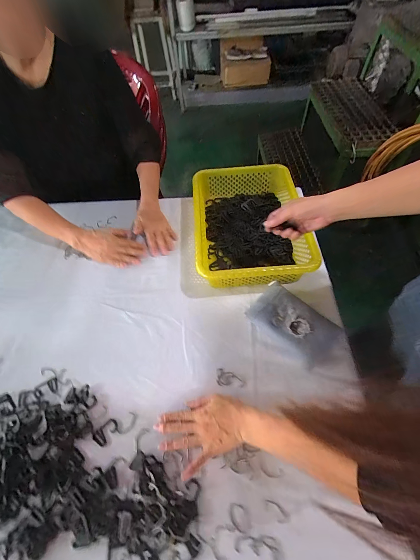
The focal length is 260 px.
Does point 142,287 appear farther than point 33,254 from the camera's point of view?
No

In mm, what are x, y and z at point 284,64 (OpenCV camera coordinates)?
(624, -1813, 2168)

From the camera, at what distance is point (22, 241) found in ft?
2.346

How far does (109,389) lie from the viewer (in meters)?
0.486

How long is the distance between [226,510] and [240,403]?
14.7 centimetres

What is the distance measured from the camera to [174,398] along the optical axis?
0.467 metres

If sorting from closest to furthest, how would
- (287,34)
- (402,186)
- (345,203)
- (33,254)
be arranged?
(402,186) → (345,203) → (33,254) → (287,34)

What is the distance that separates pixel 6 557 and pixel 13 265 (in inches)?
22.62

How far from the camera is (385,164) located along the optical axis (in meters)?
1.032

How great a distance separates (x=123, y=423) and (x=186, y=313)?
9.28 inches

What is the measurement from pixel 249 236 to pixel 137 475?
530 millimetres

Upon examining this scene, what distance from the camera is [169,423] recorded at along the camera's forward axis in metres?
0.439

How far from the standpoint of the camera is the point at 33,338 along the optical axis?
554 millimetres

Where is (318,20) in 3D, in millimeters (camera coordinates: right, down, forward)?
(815, -1956, 1941)

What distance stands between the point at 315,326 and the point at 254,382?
159 mm

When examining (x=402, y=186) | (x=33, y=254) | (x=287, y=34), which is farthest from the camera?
(x=287, y=34)

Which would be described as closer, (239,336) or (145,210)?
(239,336)

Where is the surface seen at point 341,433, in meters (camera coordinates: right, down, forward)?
(0.175, 0.204, 0.343)

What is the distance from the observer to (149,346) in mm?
532

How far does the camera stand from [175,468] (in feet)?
1.353

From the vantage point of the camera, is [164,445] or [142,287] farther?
[142,287]

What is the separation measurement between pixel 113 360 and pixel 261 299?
1.070ft

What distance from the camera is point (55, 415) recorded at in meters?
0.462
